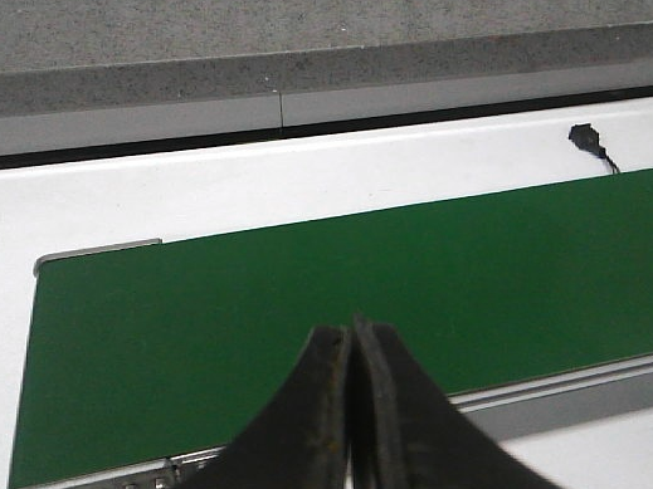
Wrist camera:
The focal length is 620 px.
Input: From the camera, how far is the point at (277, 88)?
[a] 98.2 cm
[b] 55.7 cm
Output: [b]
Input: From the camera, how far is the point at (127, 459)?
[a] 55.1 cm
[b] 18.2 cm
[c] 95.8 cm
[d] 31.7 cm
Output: [d]
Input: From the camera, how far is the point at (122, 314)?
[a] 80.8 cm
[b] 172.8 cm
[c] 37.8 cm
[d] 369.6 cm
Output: [c]
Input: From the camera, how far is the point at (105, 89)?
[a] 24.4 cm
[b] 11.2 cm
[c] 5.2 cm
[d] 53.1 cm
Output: [d]
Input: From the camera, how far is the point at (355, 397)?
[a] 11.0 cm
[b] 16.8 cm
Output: [a]
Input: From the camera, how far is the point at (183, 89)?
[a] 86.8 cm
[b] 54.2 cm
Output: [b]
